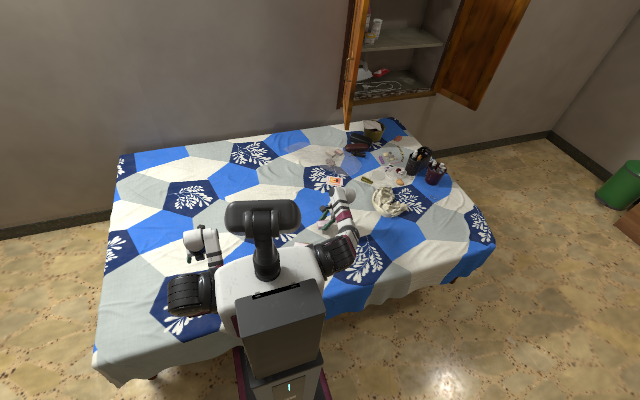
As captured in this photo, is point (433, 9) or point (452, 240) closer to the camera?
point (452, 240)

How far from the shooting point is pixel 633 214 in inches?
92.37

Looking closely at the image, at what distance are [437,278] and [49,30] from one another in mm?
2149

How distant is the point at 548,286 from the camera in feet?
6.836

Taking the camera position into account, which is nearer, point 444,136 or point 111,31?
point 111,31

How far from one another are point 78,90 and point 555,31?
315.9 centimetres

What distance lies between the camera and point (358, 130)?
216.6cm

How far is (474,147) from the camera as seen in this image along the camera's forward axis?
301.2 cm

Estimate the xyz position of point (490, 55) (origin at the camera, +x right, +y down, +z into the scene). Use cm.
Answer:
(106.5, -90.2, 192.8)

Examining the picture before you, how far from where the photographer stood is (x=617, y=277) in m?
2.169

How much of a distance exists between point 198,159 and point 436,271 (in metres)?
1.467

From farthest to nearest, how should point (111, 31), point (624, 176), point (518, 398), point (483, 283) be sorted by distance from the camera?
point (624, 176), point (483, 283), point (518, 398), point (111, 31)

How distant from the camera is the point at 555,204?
2.628 m

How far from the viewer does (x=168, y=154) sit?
1.863 metres

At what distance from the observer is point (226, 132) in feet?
6.622

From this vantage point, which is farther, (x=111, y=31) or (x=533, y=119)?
(x=533, y=119)

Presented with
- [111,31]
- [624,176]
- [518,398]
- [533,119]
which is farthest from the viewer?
[533,119]

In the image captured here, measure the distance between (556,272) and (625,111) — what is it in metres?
1.642

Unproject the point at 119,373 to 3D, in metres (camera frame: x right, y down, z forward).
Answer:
(-0.762, 0.659, 1.173)

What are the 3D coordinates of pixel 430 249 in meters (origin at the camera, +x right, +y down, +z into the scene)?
(0.541, 0.242, 1.512)

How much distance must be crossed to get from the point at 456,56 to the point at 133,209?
2.186 meters

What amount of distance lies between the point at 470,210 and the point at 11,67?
7.763 feet

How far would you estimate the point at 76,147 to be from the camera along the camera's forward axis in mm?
1772
